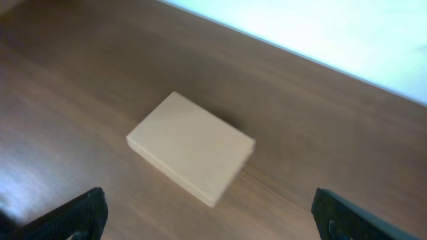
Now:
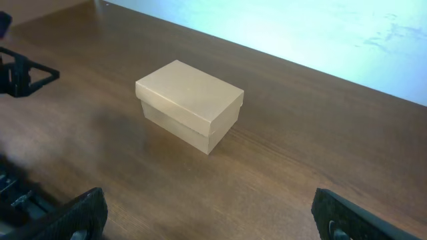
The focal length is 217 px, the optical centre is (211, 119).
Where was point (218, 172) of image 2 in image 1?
[224, 229]
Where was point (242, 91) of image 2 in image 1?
[252, 142]
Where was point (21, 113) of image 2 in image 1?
[12, 153]
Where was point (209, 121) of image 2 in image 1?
[212, 198]
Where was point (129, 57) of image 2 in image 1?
[122, 64]
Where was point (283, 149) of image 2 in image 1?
[296, 196]
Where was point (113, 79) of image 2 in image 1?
[106, 100]
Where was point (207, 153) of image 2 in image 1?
[212, 206]
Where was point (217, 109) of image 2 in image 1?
[221, 176]
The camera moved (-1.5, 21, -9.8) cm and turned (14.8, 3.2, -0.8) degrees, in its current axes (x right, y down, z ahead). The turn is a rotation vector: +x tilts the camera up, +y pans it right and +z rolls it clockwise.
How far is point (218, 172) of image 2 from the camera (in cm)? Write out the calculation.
In image 1: (224, 229)
Lens distortion: small
Without the rotation = (224, 229) rotated by (-14.8, -3.2, 0.8) degrees = (211, 312)
Disparity in y = 312 - 172 = 140 px
Pixels from centre = 312 - 119 = 193 px
Depth = (focal length * move down - pixels from centre * move ahead) / disparity = (217 * 21 - 193 * (-9.8)) / 140 = (4557 - (-1891.4)) / 140 = 6448.4 / 140 = 46.1 cm
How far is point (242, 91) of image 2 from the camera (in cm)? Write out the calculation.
In image 1: (252, 142)
Lens distortion: small
Without the rotation = (252, 142) rotated by (-14.8, -3.2, 0.8) degrees = (241, 202)
Disparity in y = 202 - 91 = 111 px
Pixels from centre = 202 - 119 = 83 px
Depth = (focal length * move down - pixels from centre * move ahead) / disparity = (217 * 21 - 83 * (-9.8)) / 111 = (4557 - (-813.4)) / 111 = 5370.4 / 111 = 48.4 cm
